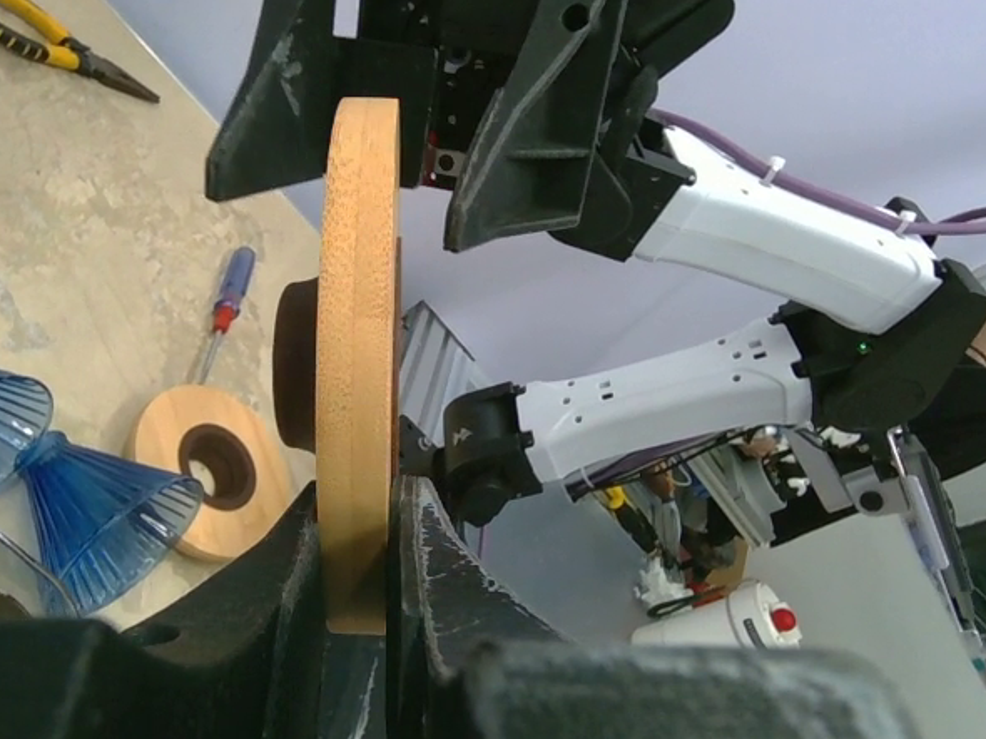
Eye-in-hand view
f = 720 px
length (the round wooden collar seen at (356, 305))	0.094 m
the round wooden collar seen at (356, 305) real width	0.012 m
